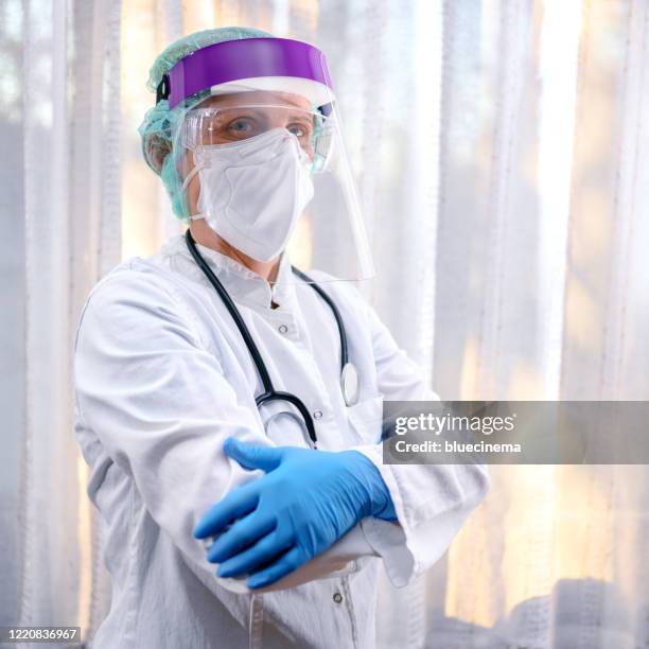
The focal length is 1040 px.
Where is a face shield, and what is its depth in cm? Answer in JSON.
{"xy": [266, 155], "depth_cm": 114.2}
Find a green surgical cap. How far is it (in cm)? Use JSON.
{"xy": [168, 118], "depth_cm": 118.5}
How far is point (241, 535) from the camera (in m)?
0.92
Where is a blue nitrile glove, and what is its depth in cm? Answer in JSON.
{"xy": [290, 509], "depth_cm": 92.8}
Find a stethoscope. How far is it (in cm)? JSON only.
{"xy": [257, 355], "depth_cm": 111.0}
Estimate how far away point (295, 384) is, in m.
1.15
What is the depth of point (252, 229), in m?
1.15
